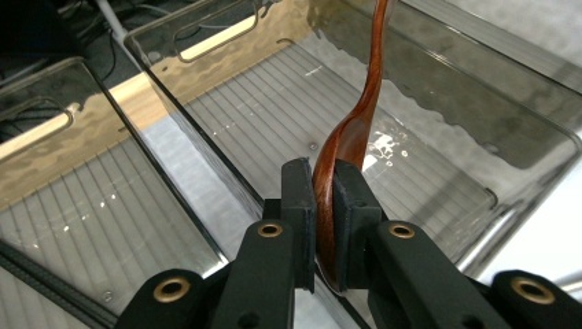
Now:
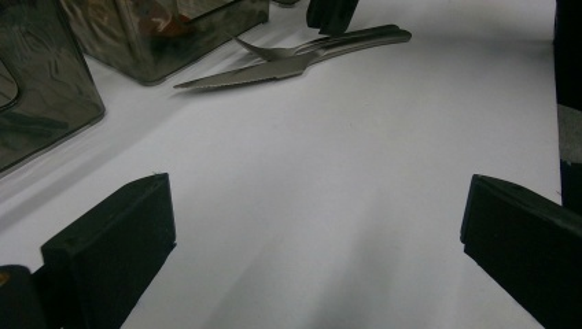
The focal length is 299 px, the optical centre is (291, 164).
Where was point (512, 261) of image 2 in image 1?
on the gripper
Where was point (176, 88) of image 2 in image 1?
out of view
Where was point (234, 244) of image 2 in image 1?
out of view
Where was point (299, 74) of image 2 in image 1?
out of view
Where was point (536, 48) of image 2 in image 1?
out of view
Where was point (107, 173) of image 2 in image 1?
out of view
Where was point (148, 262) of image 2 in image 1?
on the gripper
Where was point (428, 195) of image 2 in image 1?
out of view
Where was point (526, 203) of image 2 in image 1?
on the gripper
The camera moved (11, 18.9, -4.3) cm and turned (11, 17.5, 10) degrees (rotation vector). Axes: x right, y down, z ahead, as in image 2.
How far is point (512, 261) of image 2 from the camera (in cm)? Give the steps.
Match in image 1: it moves with the camera, so can't triangulate
Depth: about 7.2 cm
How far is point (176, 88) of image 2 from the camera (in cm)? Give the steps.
Match in image 1: out of view, so can't triangulate
Depth: about 20.0 cm
